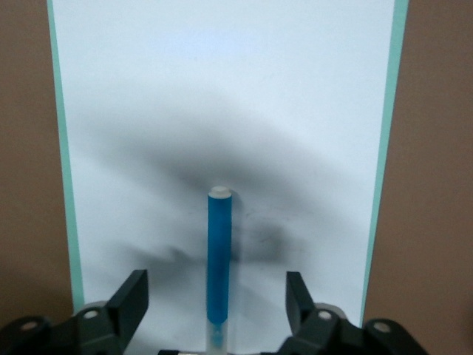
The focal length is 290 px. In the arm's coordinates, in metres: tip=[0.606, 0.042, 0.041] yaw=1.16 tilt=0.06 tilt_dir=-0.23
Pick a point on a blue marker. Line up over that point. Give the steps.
Blue marker: pixel (219, 243)
Going straight down, the gripper lands at: (221, 259)
Offset right in the picture ≈ -0.001 m
Offset up in the picture ≈ 0.013 m
Picture right, in the arm's axes = (cos(yaw), sin(yaw)) = (cos(1.16), sin(1.16)) = (0.399, 0.917)
Picture up, in the arm's axes = (-sin(yaw), cos(yaw)) = (-0.917, 0.399)
Move = offset right × picture right + offset up × picture up = -0.001 × (0.399, 0.917) + 0.013 × (-0.917, 0.399) = (-0.012, 0.004) m
Target = tip + move = (0.606, 0.042) + (-0.012, 0.004) = (0.594, 0.046) m
Distance to move = √((-0.012)² + 0.004²) = 0.013 m
Lined up to begin with (within 0.02 m)? 0.013 < 0.02, so yes
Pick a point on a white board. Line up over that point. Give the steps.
White board: pixel (221, 111)
Going straight down, the gripper lands at: (221, 259)
Offset right in the picture ≈ 0.002 m
Offset up in the picture ≈ 0.099 m
Picture right, in the arm's axes = (cos(yaw), sin(yaw)) = (cos(1.16), sin(1.16)) = (0.399, 0.917)
Picture up, in the arm's axes = (-sin(yaw), cos(yaw)) = (-0.917, 0.399)
Move = offset right × picture right + offset up × picture up = 0.002 × (0.399, 0.917) + 0.099 × (-0.917, 0.399) = (-0.090, 0.041) m
Target = tip + move = (0.606, 0.042) + (-0.090, 0.041) = (0.516, 0.083) m
Distance to move = √((-0.090)² + 0.041²) = 0.099 m
Lined up to begin with (within 0.02 m)? 0.099 ≥ 0.02, so no
